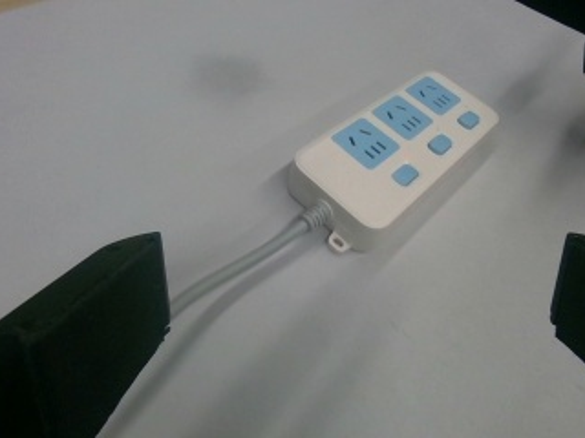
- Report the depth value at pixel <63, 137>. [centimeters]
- approximately 26.2 cm
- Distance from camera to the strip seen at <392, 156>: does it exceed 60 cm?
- no
